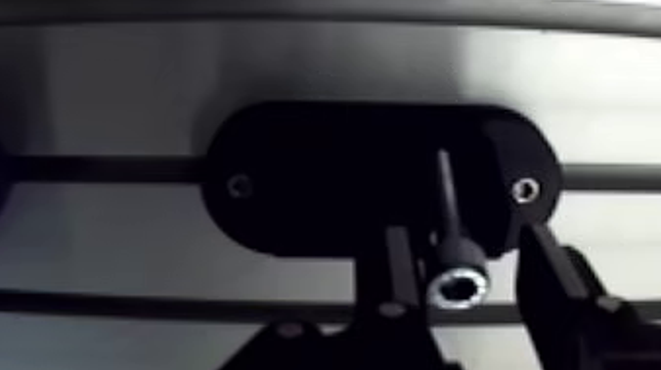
Identify whichever of the point at (x=425, y=89) and the point at (x=139, y=333) lies farther from the camera. -> point at (x=139, y=333)
What is the depth value of the black oval holder at (x=333, y=181) (inches)? Digits only. -> 8.3
Check which of the point at (x=489, y=327) and the point at (x=356, y=20) is farther from the camera. -> point at (x=489, y=327)
How far away from the viewer does the point at (x=212, y=333) sit (inches)? Digits only. -> 9.7
What's the z-distance of the point at (x=171, y=165) from the camera (inches)? Digits only. -> 8.9
Camera distance of the point at (x=75, y=329) (inches)? Digits only. -> 9.7
What distance separates the black oval holder at (x=333, y=181) from the point at (x=139, y=333) (inches)? Digits only. -> 3.6
